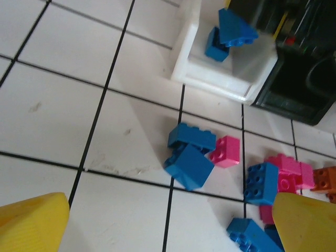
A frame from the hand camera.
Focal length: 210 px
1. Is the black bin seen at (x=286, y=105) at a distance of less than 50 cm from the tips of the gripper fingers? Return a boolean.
True
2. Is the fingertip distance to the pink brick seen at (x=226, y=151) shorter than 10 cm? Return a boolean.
False
